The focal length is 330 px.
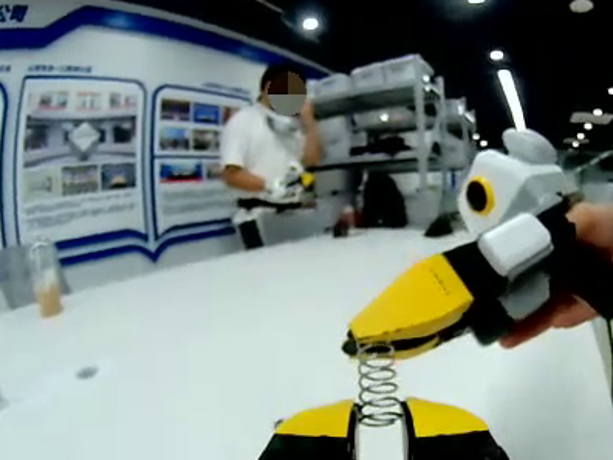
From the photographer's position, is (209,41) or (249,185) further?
(209,41)

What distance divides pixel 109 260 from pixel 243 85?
1.80m

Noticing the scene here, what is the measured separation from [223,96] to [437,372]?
2694 mm

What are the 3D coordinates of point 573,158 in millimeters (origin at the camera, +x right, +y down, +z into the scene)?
(4922, -1459, 4570)

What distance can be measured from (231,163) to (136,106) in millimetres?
1154

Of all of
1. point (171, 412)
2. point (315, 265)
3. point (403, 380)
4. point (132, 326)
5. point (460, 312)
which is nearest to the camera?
point (460, 312)

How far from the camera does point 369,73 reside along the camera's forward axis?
245.4 centimetres

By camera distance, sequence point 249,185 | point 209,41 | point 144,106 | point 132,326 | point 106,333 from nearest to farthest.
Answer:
point 106,333
point 132,326
point 249,185
point 144,106
point 209,41

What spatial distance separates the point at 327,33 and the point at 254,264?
341.9 cm

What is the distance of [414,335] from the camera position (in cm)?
12.0

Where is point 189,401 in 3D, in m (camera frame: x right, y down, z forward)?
(-0.141, 0.188, 0.319)

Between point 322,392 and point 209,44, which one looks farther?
point 209,44

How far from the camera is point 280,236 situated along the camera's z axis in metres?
1.64

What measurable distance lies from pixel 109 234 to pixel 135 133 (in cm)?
68.8

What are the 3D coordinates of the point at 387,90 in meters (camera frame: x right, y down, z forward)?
(0.581, -1.075, 2.297)

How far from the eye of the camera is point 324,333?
491 millimetres

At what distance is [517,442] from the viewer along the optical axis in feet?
0.62

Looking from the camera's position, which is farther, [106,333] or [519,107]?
[519,107]

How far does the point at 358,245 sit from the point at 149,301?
0.85 metres

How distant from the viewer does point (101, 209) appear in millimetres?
1854

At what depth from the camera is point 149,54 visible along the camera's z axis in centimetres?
196.5

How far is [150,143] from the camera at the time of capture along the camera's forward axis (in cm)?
210.2

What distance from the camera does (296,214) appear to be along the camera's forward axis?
172.1 centimetres
